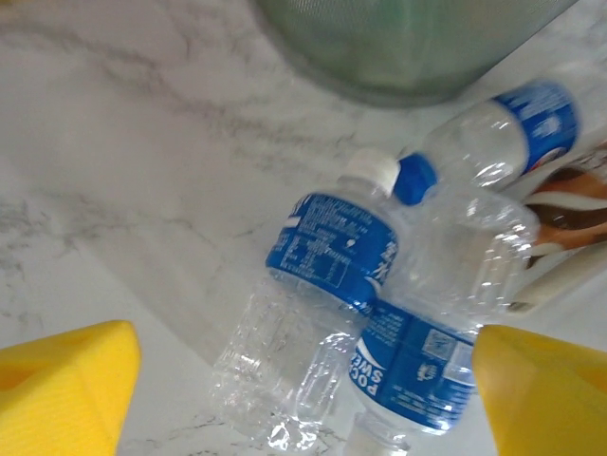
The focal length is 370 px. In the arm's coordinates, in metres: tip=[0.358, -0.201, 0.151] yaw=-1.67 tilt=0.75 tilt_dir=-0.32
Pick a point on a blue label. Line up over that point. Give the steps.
Blue label: pixel (334, 244)
Spot straight below the gripper: (269, 323)
Offset right in the image ~ 0.028 m
Offset up in the image ~ 0.039 m
Image right, in the arm's axes = (cos(yaw), sin(yaw)) = (cos(-1.67), sin(-1.67)) = (-0.099, -0.995)
Image up, in the arm's axes = (-sin(yaw), cos(yaw)) = (0.995, -0.099)
Move = offset right * image right + offset up * image up = 0.028 * (-0.099, -0.995) + 0.039 * (0.995, -0.099) = (0.036, -0.032) m
Goal = tip + move = (0.358, -0.201) + (0.036, -0.032) = (0.394, -0.233) m
Distance to move = sqrt(0.036**2 + (-0.032)**2) = 0.048 m
Lined up before moving (within 0.02 m)? 0.048 >= 0.02, so no
